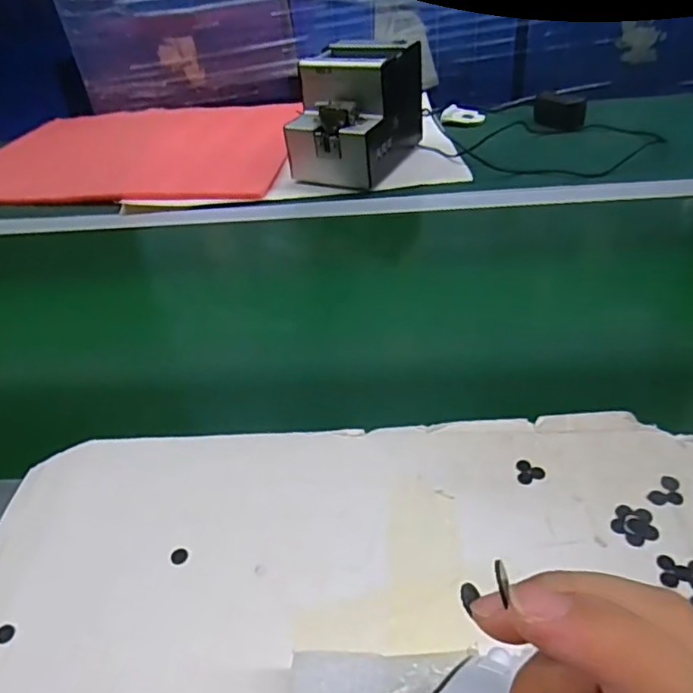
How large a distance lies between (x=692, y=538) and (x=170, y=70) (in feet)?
3.607

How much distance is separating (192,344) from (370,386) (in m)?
0.522

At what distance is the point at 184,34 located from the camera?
1023mm

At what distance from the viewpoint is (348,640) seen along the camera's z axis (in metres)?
0.311

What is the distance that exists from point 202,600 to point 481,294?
1045 millimetres

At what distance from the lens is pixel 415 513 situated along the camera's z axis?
0.366 meters

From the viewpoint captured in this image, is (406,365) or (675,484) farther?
(406,365)

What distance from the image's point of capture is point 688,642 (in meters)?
0.117

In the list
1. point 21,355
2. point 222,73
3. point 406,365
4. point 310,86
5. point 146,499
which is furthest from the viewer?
point 21,355

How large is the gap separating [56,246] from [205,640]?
144.5cm

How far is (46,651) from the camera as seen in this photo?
1.050 feet

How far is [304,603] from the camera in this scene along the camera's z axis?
1.082ft

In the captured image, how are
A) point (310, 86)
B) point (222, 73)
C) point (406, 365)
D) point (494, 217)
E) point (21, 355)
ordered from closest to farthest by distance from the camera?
point (310, 86) < point (222, 73) < point (494, 217) < point (406, 365) < point (21, 355)

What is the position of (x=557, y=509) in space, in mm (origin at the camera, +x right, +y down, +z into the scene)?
(134, 104, 365)

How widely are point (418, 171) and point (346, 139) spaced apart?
0.124 meters

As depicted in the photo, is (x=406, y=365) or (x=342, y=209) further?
(x=406, y=365)

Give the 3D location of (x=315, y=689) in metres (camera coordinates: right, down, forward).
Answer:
(-0.014, 0.155, 0.259)

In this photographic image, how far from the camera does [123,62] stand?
105.6 centimetres

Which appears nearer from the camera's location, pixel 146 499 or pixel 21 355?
pixel 146 499

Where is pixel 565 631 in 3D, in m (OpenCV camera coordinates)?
(0.041, 0.054, 0.108)

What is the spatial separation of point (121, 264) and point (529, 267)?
1.063 meters

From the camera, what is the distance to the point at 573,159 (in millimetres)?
798

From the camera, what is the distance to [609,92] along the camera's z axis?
1.116 meters
